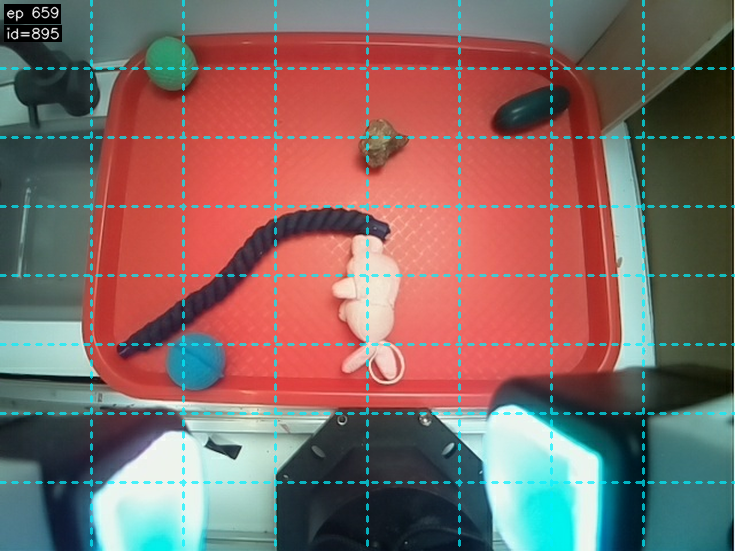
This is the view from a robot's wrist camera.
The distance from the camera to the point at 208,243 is 306 millimeters.
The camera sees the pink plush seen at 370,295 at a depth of 269 millimeters.
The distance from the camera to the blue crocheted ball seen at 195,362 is 254 millimeters.
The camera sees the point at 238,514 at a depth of 286 millimeters.
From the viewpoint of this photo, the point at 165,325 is 285 millimeters away.
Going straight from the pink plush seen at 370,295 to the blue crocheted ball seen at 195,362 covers 128 millimeters.
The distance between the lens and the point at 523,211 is 314 millimeters.
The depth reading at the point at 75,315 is 301 millimeters.
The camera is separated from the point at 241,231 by 308 millimeters.
